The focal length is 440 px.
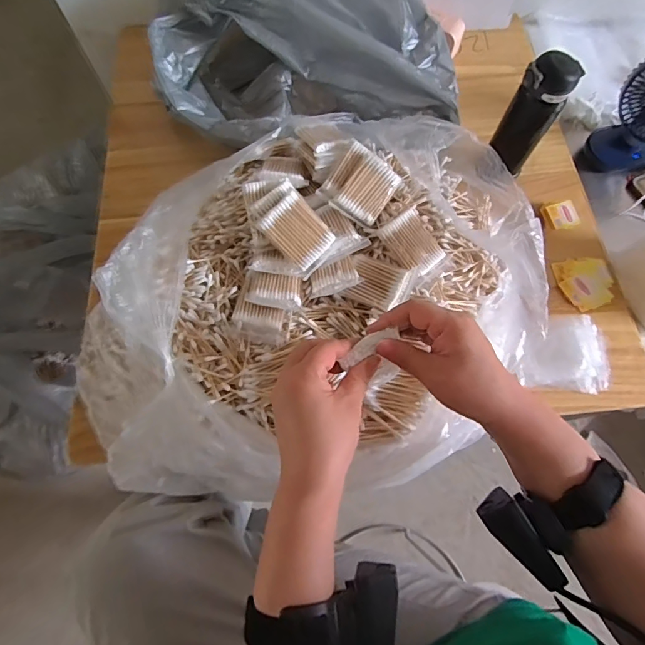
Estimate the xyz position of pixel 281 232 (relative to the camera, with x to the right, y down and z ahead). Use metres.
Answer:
(-0.044, -0.099, 0.470)

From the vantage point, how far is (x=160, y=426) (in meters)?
0.42

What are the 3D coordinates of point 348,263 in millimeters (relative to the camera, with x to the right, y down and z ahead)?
(31, -70, 506)

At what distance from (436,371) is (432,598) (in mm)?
280

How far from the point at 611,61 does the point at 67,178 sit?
4.054ft

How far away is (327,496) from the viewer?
329 millimetres

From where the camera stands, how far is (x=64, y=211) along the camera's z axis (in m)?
1.02

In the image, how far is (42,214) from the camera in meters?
1.01

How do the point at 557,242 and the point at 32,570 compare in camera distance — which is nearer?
the point at 557,242

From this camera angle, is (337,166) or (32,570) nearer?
(337,166)

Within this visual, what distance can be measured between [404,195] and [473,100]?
0.39 m

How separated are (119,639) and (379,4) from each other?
846 mm

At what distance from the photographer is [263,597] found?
1.025 ft

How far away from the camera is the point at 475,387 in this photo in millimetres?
343

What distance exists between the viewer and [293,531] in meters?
0.32

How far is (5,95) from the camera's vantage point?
1.36 m

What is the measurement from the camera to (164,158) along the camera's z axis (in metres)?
0.71

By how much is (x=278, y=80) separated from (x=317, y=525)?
0.63m

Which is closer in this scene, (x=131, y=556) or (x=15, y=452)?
(x=131, y=556)

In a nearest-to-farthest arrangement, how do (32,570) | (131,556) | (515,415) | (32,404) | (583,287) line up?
(515,415) < (131,556) < (583,287) < (32,404) < (32,570)

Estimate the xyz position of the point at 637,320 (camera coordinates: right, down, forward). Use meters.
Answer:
(0.490, -0.004, 0.670)

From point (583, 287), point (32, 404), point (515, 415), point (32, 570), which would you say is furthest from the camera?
point (32, 570)

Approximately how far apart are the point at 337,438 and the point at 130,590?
0.25m
